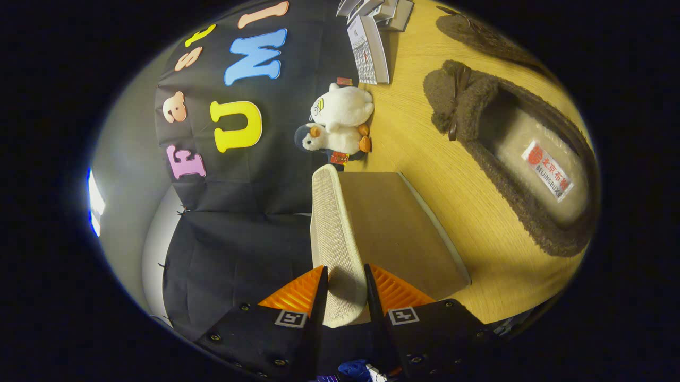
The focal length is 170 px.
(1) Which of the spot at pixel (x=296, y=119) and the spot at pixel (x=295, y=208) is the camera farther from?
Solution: spot at pixel (x=295, y=208)
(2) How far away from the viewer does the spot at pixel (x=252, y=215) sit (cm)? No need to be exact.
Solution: 93
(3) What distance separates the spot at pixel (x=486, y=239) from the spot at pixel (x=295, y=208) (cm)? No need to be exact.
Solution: 102
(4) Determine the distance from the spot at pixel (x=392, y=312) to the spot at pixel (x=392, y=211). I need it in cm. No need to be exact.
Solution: 17
